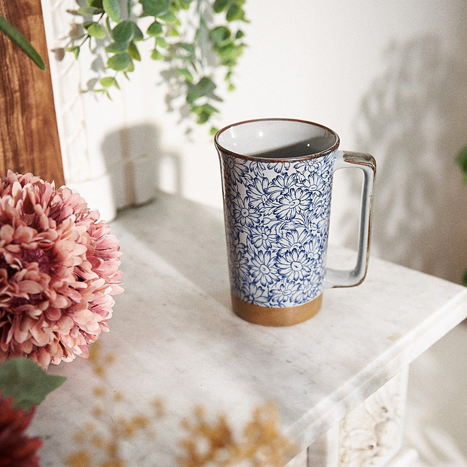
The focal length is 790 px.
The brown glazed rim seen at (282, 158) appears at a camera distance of 53.1 centimeters.
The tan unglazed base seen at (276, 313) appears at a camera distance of 57.9 centimeters.
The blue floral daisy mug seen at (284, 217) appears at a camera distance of 53.8 centimeters.
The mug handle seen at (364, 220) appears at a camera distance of 58.3 centimeters.
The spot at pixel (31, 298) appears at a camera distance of 50.2 centimeters.
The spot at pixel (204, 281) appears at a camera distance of 65.6 centimeters.
